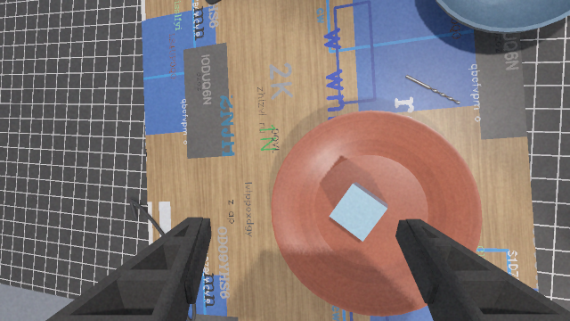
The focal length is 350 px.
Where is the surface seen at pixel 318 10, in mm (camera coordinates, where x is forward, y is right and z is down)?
(365, 35, -157)

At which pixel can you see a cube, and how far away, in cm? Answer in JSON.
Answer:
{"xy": [359, 210], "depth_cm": 30.9}

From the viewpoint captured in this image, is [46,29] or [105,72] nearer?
[105,72]

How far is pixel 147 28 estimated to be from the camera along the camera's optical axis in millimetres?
425

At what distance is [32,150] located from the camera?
0.476 metres

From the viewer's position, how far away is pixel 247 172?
1.259 ft

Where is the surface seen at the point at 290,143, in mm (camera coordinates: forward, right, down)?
(370, 6, -18)

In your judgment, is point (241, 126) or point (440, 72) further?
point (241, 126)

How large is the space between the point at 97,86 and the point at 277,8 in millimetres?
252

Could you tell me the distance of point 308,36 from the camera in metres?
0.367

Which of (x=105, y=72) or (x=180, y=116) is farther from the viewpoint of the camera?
(x=105, y=72)

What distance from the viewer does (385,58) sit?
0.344 metres

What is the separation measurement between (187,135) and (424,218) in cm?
27.1

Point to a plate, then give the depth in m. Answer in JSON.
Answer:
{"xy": [393, 176], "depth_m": 0.336}

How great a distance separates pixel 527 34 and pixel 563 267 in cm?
20.7

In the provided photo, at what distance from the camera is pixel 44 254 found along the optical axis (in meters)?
0.466

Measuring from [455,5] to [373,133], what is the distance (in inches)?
5.29

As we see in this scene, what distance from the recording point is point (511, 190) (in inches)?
12.24

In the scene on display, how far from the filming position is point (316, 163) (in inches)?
13.85
